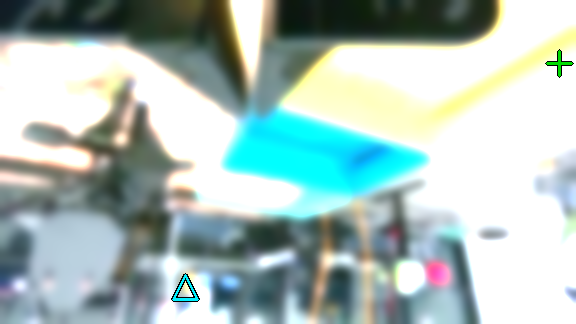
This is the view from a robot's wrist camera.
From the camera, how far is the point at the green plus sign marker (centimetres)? ~28 centimetres
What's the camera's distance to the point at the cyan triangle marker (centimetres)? ~131 centimetres
